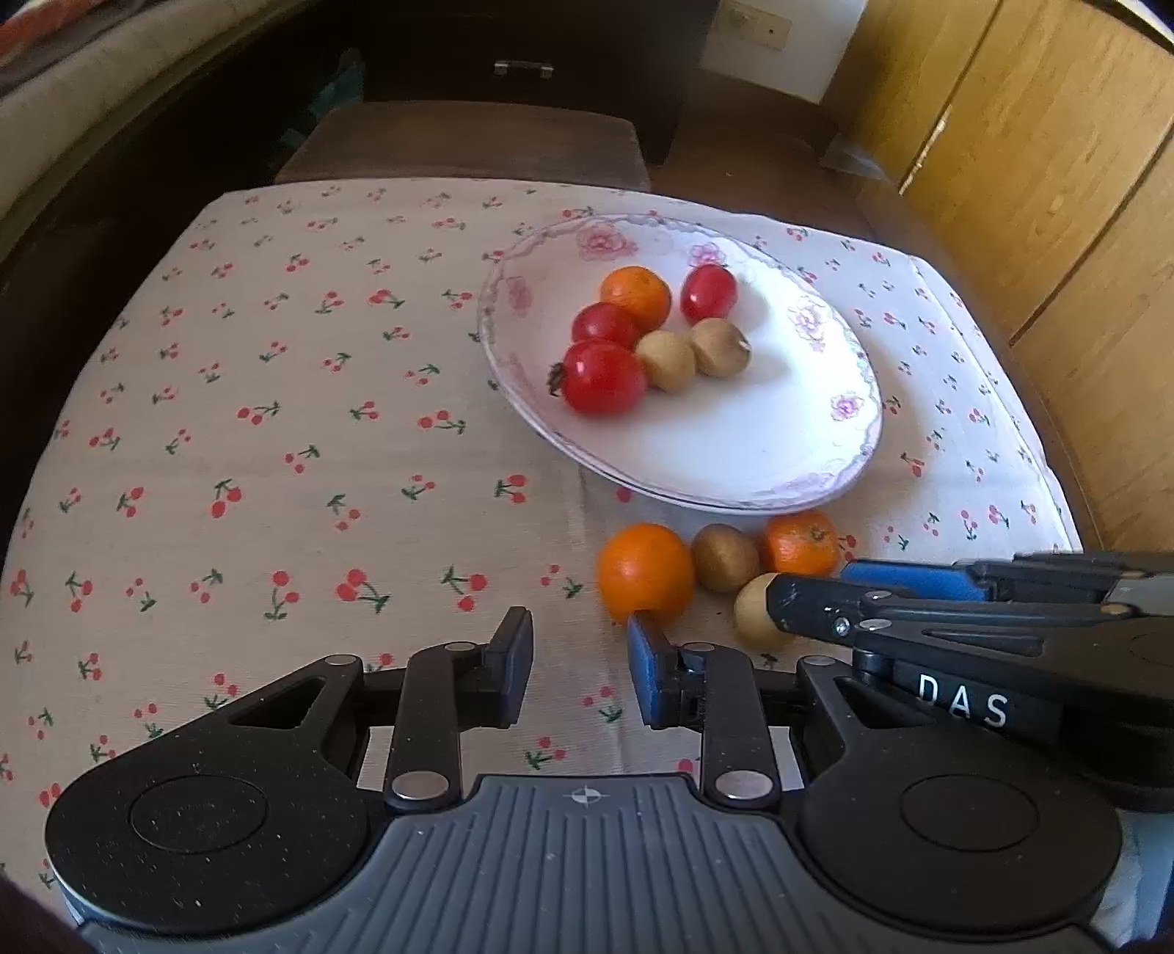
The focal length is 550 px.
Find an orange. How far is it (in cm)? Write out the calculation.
Position in the image: (646, 564)
Opposite edges: (597, 574), (693, 574)
Size in the image = 693 - 597 = 96 px
True size ≈ 3.1 cm
Distance from the camera = focal length × true size / size in the image = 550 × 3.1 / 96 = 17.8 cm
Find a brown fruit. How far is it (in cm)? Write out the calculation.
Position in the image: (727, 564)
Opposite edges: (719, 523), (733, 592)
Size in the image = √((733 - 719)² + (592 - 523)²) = 70 px
True size ≈ 2.5 cm
Distance from the camera = focal length × true size / size in the image = 550 × 2.5 / 70 = 19.6 cm
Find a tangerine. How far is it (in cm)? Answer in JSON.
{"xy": [800, 544], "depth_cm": 19.3}
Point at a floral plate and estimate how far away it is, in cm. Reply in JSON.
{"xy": [776, 439], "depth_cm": 23.5}
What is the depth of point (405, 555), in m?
0.186
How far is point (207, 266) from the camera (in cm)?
24.1
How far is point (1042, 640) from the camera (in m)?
0.066
